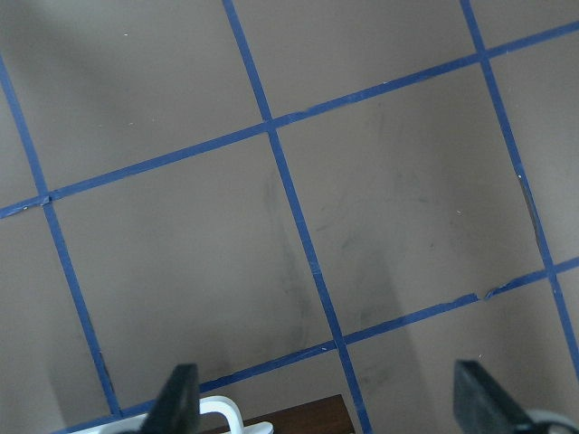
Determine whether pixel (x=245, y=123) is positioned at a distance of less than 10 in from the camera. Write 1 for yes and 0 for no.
0
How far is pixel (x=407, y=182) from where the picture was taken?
443 mm
